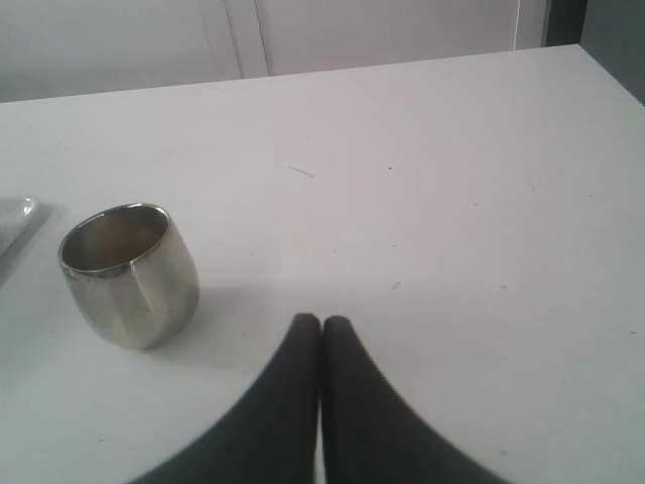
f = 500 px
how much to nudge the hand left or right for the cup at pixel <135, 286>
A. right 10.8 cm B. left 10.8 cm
B
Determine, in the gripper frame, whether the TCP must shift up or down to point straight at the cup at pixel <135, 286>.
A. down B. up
A
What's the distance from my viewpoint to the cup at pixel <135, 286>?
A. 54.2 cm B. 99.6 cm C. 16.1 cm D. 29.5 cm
D
